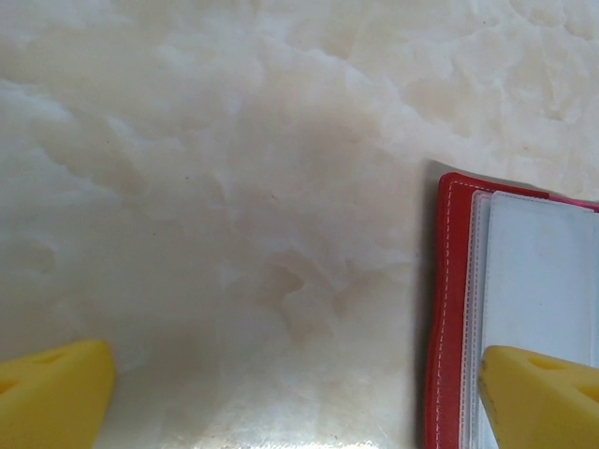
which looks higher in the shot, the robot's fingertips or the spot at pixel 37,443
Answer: In the shot, the robot's fingertips appear higher than the spot at pixel 37,443.
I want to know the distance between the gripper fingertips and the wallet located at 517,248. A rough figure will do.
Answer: The wallet located at 517,248 is 10 centimeters away.
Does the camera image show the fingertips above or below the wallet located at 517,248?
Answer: The fingertips appear below the wallet located at 517,248 in the camera image.
